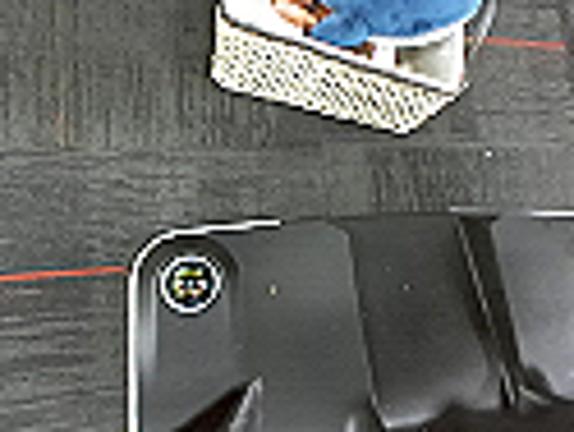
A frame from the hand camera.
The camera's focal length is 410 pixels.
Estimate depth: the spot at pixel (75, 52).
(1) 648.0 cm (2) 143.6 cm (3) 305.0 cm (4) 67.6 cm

(4)

